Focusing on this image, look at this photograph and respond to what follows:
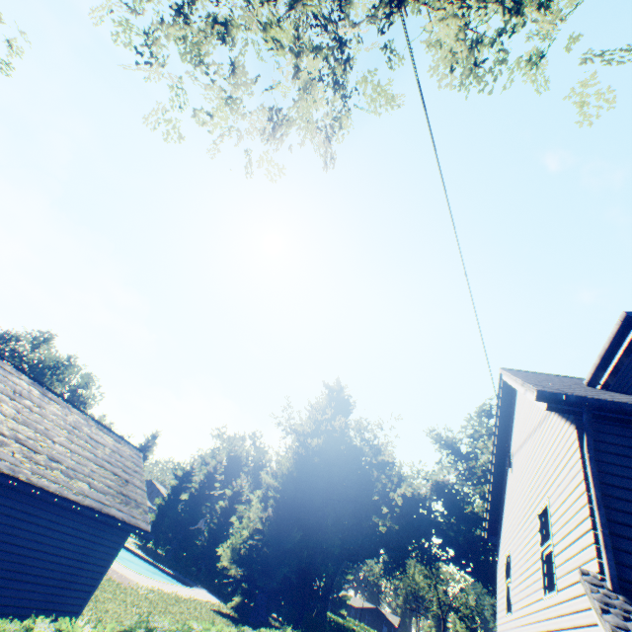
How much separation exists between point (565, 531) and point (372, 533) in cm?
5385

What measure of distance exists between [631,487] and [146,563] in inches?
1758

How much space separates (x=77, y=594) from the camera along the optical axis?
966 cm

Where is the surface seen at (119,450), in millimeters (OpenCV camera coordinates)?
(-7812, 5372, 12594)

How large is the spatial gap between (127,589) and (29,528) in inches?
628

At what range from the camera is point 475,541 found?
38906 mm

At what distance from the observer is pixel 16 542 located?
8172 mm

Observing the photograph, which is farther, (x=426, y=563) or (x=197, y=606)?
(x=426, y=563)

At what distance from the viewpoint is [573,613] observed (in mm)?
4715

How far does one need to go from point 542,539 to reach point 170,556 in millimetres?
51066

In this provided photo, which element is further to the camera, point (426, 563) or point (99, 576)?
point (426, 563)

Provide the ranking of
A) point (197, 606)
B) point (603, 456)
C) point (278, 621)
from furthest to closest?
point (278, 621) > point (197, 606) > point (603, 456)

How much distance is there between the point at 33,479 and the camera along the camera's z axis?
8258 millimetres

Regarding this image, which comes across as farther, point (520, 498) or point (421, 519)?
point (421, 519)

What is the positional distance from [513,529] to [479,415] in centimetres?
4416

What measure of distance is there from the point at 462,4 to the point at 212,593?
45.1 meters

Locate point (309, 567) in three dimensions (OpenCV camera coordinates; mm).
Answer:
(-592, 23176, 29141)

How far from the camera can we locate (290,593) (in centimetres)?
2917

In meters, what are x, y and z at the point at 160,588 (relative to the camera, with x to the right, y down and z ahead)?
(-11.74, 20.54, 23.86)

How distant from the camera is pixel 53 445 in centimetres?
955

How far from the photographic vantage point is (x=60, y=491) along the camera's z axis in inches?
349

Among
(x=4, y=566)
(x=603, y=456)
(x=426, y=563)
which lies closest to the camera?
(x=603, y=456)

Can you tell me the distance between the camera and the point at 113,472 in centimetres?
1144
